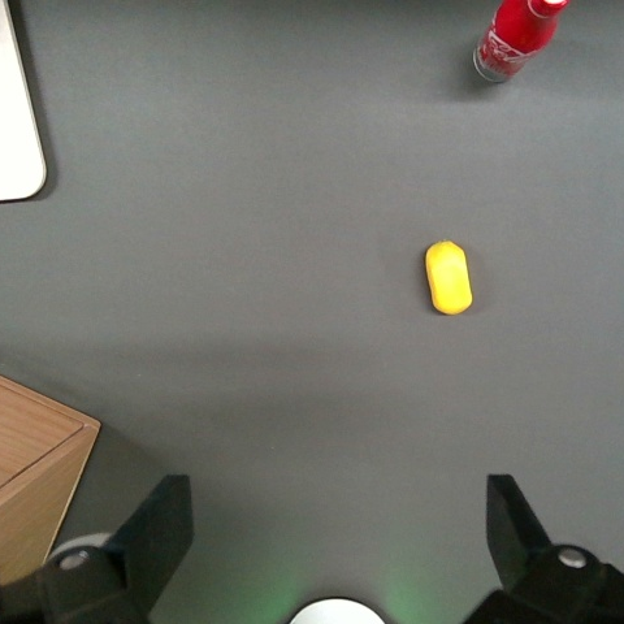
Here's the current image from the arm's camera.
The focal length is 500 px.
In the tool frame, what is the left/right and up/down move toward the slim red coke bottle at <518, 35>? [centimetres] 13.3 centimetres right, then 24.4 centimetres up
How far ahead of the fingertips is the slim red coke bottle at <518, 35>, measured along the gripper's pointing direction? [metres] around 0.283 metres
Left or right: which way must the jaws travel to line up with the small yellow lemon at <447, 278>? right
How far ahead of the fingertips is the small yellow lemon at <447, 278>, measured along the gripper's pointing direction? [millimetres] around 391 millimetres
